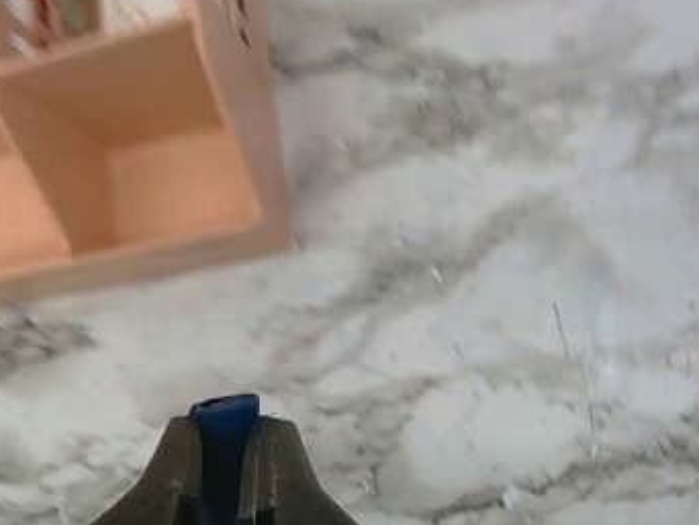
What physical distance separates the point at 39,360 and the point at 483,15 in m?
0.245

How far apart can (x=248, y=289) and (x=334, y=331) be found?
0.042 metres

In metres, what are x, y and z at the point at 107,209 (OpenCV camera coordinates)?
(-0.108, -0.024, 0.354)

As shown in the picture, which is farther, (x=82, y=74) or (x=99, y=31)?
(x=99, y=31)

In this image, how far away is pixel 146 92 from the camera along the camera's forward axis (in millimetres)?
317

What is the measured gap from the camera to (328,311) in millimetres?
333

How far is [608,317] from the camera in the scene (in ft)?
1.013

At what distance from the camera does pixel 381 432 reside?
1.041 ft

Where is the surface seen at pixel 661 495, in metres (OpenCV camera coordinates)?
(0.111, 0.083, 0.291)

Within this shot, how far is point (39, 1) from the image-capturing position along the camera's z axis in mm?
334

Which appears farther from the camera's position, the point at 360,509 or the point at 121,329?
the point at 121,329

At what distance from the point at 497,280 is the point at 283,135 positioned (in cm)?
11.1

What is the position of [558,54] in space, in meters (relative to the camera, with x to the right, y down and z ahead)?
(0.082, -0.082, 0.335)

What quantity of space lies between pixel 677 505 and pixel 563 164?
0.133 meters

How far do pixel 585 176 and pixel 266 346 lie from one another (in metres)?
0.142

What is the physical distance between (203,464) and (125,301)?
0.245m

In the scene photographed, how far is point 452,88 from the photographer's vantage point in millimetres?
342

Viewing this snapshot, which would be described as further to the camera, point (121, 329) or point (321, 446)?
point (121, 329)

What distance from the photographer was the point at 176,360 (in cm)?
34.3

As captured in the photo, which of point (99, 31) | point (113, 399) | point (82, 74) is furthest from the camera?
point (99, 31)

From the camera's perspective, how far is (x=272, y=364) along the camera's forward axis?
0.333 m

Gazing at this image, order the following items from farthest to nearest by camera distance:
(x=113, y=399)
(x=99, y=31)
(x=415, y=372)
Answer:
(x=99, y=31) > (x=113, y=399) > (x=415, y=372)

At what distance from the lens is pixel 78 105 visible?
0.317m
